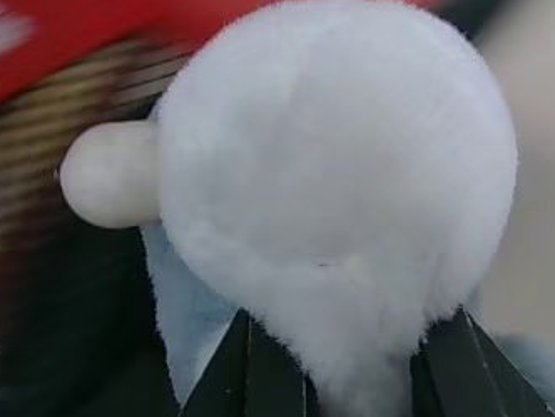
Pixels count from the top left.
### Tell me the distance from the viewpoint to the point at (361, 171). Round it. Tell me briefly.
0.07 m.

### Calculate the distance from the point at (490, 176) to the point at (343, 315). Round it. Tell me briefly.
About 0.02 m, straight-line.

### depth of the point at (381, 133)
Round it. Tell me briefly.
Roughly 0.07 m.

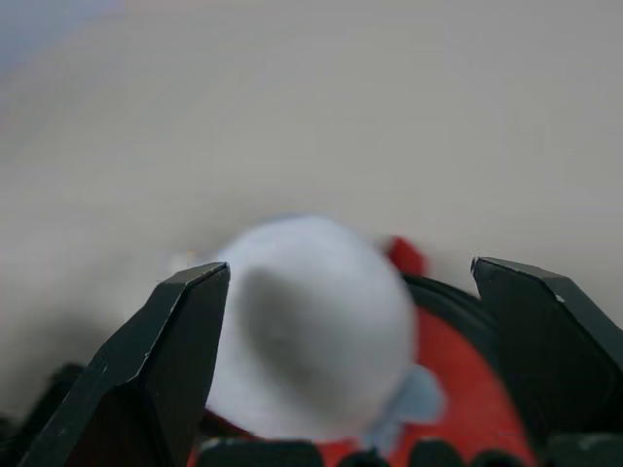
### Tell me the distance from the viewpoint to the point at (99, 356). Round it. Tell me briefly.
0.06 m.

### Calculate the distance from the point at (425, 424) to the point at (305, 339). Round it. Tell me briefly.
About 0.07 m, straight-line.

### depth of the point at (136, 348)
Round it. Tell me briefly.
Roughly 0.06 m.

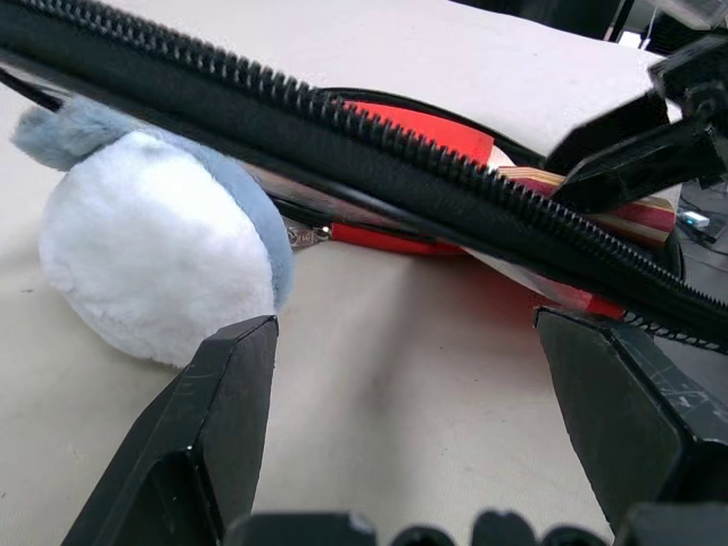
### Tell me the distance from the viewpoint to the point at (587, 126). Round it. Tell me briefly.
0.25 m.

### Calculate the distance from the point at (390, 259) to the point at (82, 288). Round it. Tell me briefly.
About 0.13 m, straight-line.

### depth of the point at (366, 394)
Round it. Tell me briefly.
Roughly 0.16 m.

